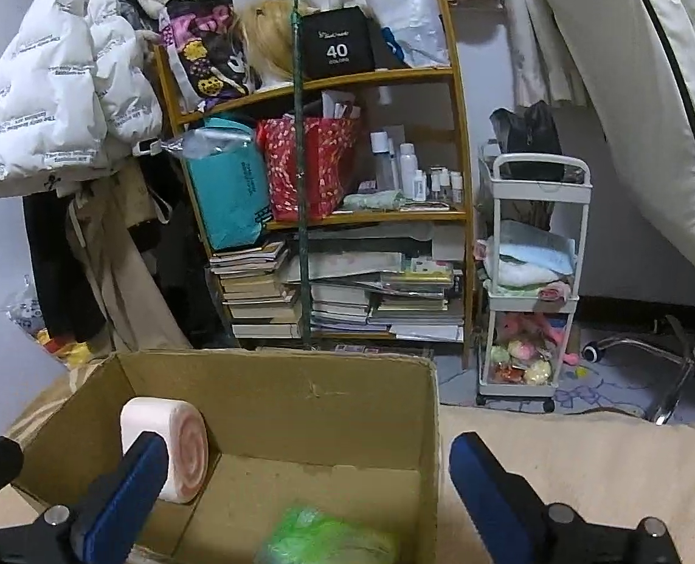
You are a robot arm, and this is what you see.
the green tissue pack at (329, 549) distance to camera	16.2 centimeters
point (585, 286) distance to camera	107.3 centimeters
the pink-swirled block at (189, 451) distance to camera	23.7 centimeters
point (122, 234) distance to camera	89.6 centimeters
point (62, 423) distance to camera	19.2 centimeters
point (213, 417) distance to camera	26.6 centimeters
